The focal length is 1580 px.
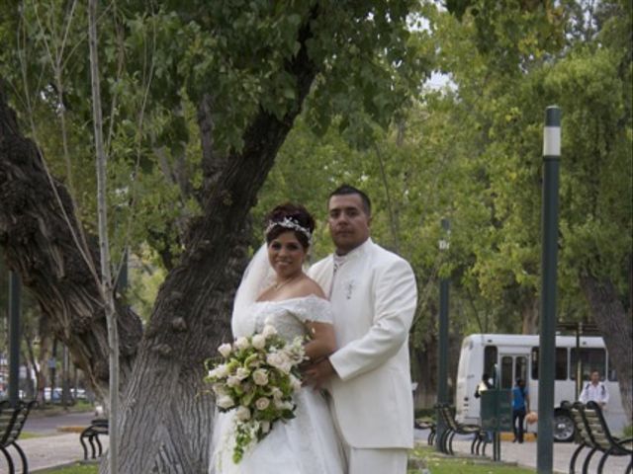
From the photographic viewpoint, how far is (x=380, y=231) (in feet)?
109

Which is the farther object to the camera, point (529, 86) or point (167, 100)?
point (529, 86)

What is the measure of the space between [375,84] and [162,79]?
5.19 ft

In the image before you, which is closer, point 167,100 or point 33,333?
point 167,100

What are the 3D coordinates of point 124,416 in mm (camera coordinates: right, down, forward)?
(-1518, 1417, 12469)

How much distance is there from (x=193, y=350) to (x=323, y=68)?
2605mm

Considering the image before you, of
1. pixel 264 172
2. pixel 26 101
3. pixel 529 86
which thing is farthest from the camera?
pixel 529 86

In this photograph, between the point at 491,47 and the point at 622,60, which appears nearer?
the point at 491,47

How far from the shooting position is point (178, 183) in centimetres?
2139

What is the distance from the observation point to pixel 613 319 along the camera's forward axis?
3509cm

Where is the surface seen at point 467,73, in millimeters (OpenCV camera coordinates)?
(2391, -2595, 25047)

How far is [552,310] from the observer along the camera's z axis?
16.0 m

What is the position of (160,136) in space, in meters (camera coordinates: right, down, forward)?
(-1.17, -0.76, 11.88)

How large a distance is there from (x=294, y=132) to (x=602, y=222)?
9.33 metres

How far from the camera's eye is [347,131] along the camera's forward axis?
1171cm

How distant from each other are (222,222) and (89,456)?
42.6 feet

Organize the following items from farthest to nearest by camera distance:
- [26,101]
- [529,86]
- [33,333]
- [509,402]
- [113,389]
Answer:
[33,333] → [529,86] → [509,402] → [26,101] → [113,389]

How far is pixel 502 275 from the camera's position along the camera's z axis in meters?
41.7

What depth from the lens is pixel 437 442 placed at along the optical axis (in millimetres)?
29859

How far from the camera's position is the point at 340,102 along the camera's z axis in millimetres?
11711

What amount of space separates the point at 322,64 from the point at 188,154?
41.9ft

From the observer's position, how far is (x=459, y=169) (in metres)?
27.3

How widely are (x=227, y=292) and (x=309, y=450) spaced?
20.3 feet
